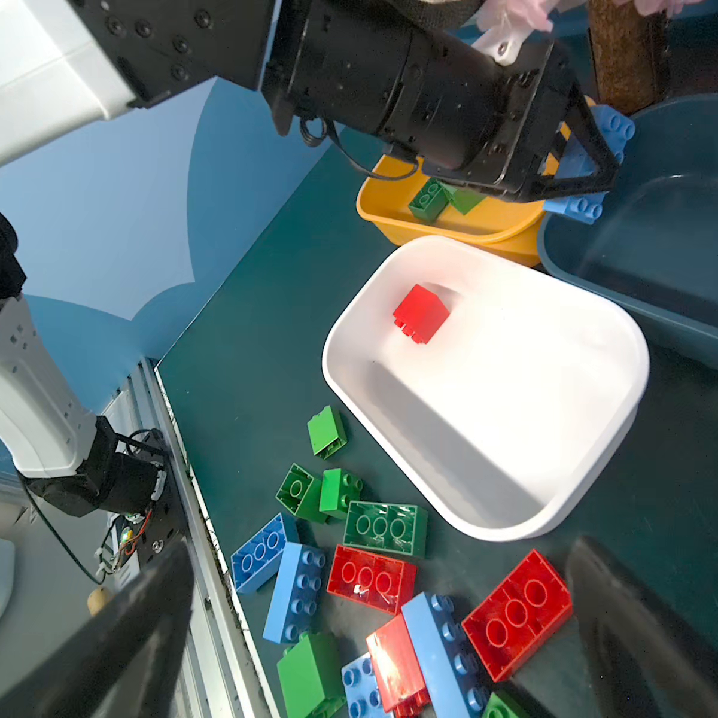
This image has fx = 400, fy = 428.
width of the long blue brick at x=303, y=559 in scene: 0.036 metres
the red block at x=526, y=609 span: 0.064 metres
